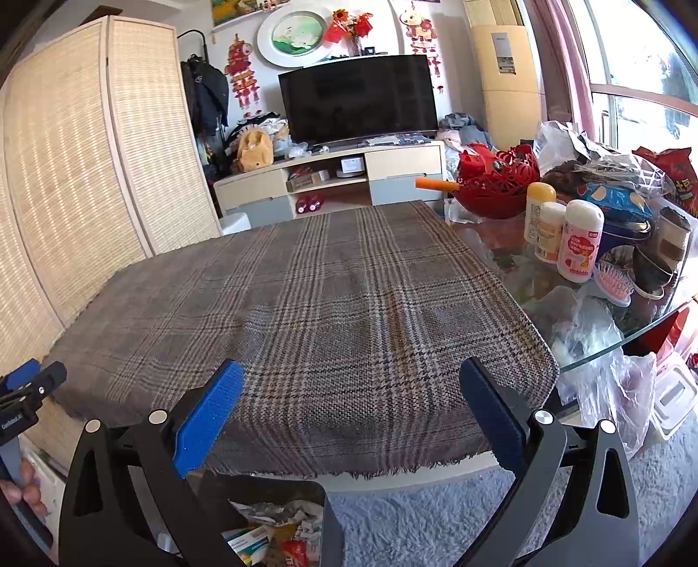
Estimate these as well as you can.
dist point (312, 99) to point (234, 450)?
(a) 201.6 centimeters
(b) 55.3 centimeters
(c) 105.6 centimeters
a
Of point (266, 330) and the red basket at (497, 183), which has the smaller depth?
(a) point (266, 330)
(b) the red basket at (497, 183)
a
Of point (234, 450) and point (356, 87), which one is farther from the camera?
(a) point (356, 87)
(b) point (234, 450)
a
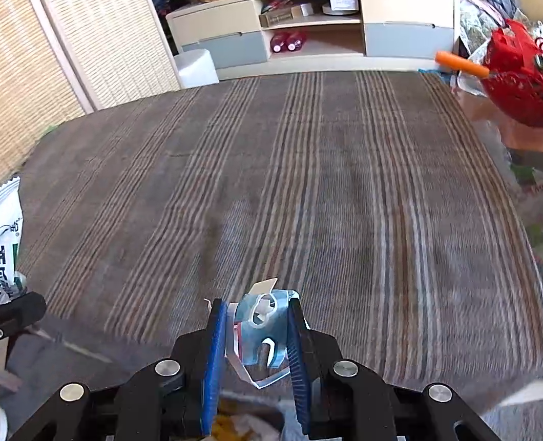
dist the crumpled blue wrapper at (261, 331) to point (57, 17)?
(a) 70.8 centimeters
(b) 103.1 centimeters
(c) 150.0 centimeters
b
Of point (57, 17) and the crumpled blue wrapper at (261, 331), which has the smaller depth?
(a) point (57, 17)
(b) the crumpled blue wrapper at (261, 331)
b
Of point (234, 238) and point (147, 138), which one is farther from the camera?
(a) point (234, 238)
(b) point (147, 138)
b
